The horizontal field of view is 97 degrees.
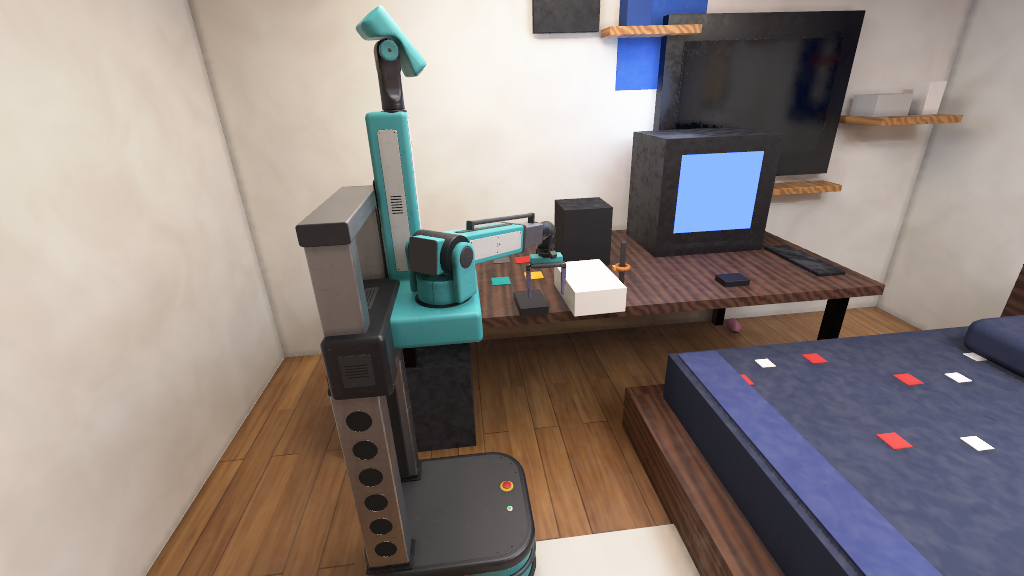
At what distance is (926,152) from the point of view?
9.874 ft

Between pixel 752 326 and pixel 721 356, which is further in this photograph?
pixel 752 326

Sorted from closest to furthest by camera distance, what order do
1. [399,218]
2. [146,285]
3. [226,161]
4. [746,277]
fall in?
[399,218] < [146,285] < [746,277] < [226,161]

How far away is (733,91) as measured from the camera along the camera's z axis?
2638mm

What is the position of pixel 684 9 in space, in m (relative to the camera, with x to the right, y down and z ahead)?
(0.952, -1.537, 2.515)

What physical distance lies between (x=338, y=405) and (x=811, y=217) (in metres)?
3.264

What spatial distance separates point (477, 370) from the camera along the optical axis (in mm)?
2855

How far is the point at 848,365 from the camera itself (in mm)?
1947

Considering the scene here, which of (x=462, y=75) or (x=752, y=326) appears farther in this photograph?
(x=752, y=326)

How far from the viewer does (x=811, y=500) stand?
1.312 m

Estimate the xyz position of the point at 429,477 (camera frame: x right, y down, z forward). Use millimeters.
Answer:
(-312, 718, 1726)

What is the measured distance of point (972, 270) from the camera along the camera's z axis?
2789 mm

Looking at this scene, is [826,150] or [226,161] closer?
[226,161]

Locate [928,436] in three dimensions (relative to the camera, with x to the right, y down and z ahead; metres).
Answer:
(1.417, 0.505, 1.550)

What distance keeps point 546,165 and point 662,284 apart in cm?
107.8

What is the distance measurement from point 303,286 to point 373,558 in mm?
1952

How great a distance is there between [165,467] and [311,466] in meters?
0.564

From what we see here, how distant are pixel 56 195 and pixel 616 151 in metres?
2.534

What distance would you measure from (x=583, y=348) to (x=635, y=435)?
0.953m

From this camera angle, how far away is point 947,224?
2.913 metres

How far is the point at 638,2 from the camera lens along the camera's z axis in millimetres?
2324

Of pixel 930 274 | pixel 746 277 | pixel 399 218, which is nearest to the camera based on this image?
pixel 399 218

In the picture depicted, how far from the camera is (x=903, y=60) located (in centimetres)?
276.8
